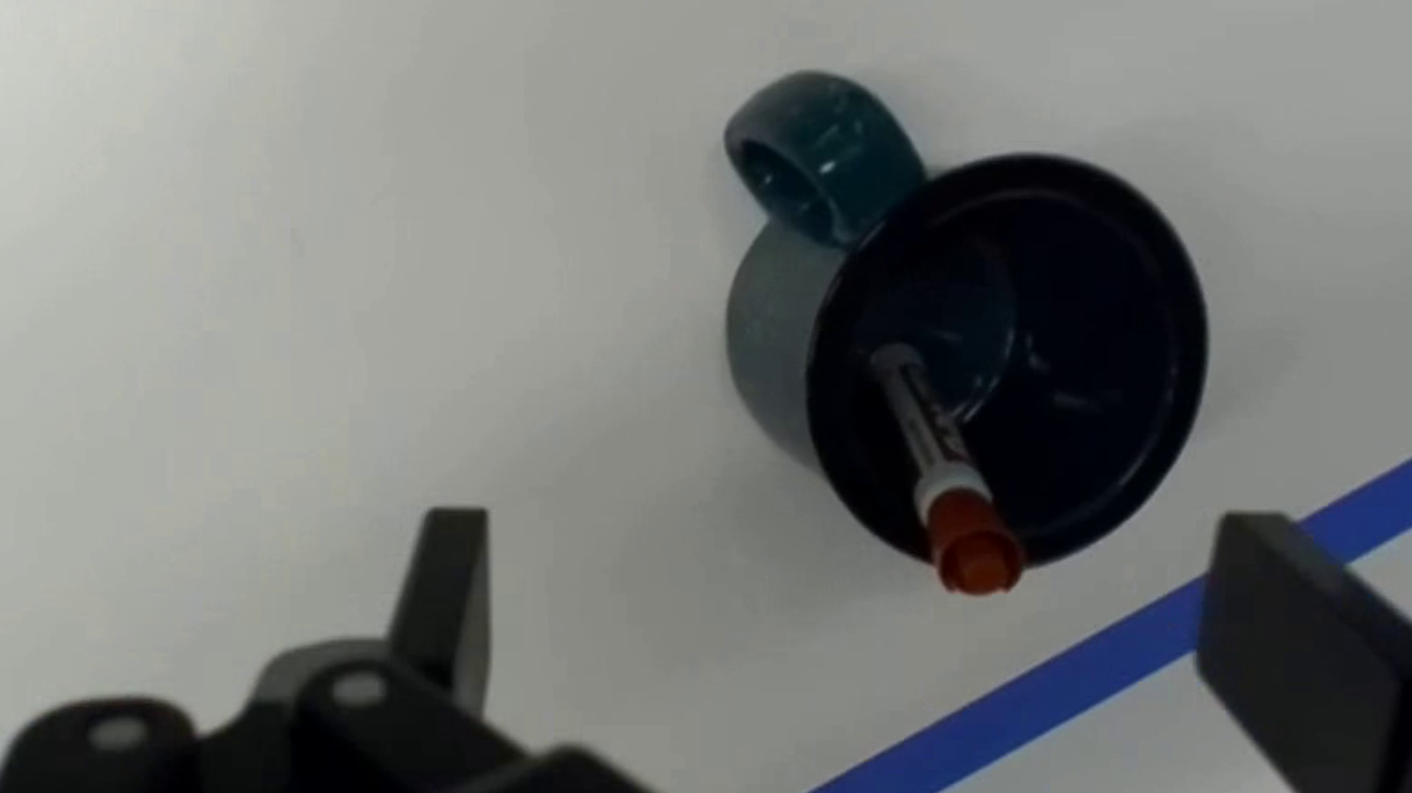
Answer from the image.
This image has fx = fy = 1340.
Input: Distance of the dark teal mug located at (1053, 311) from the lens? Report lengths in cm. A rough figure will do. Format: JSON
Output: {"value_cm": 38}
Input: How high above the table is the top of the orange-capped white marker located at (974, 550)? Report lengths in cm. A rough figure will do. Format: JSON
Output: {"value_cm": 12}
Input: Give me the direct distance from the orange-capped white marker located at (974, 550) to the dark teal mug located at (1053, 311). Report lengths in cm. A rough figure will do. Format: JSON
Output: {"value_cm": 11}
